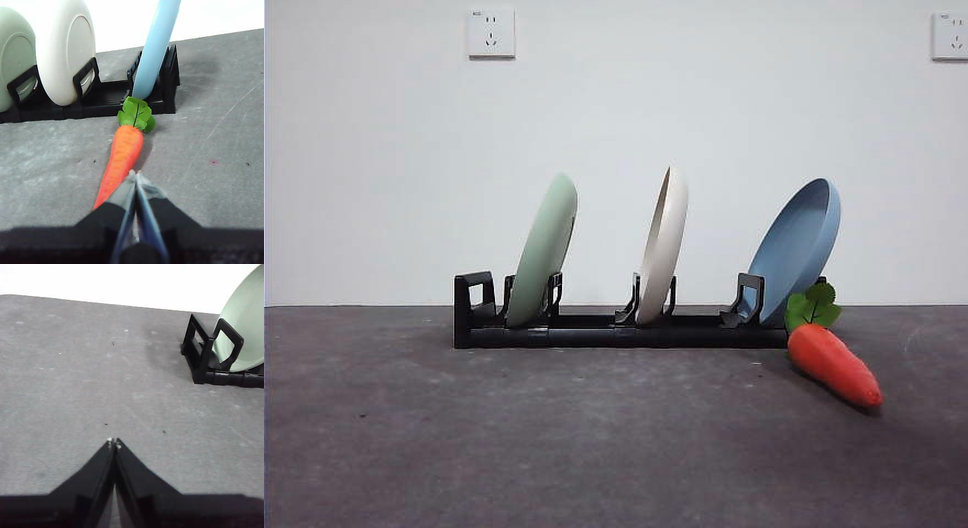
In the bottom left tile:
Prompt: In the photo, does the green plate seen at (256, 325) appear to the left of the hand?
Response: nope

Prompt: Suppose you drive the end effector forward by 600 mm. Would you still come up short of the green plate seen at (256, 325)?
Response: nope

